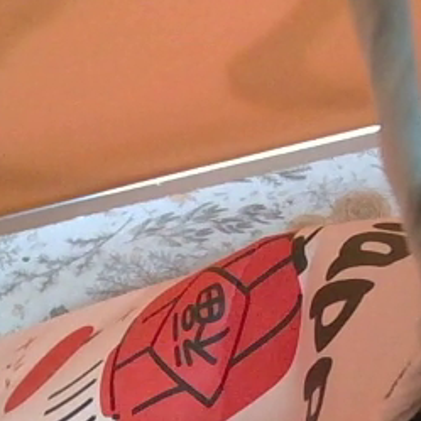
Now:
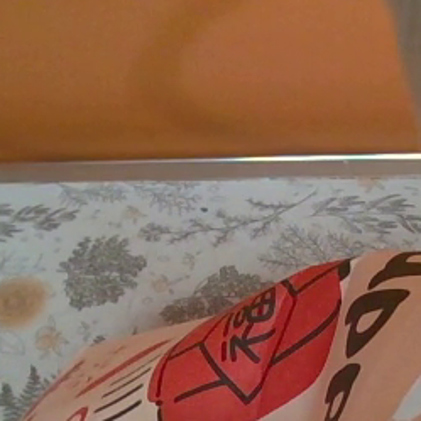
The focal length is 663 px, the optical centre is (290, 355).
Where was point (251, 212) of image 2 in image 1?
[71, 250]
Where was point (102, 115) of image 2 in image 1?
out of view
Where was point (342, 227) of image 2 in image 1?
[162, 244]
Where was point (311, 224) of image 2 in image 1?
[132, 248]
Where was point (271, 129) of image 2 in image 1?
[78, 168]
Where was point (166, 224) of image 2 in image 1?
out of view
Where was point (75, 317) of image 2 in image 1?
out of view
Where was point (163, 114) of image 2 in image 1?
out of view
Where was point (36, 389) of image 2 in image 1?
out of view
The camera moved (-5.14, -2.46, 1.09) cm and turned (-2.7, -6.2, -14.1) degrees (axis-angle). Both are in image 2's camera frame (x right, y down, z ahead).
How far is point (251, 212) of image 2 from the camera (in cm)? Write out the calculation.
Same point in image 1: (71, 250)
Lens distortion: small
With the camera's turn undone = (71, 250) rotated by (2.7, 6.2, 14.1) degrees = (181, 180)
Shift in x = 181 - 251 = -70 px
Pixels from centre = 181 - 290 = -109 px
Depth = (focal length * move right - pixels from centre * move ahead) / shift = (663 * (-5.14) - (-109) * 1.09) / (-70) = (-3407.82 - (-118.81)) / (-70) = -3289.01 / (-70) = 47.0 cm
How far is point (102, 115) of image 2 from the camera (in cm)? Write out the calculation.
Same point in image 1: out of view, so can't triangulate
Estimated depth ≈ 49.6 cm
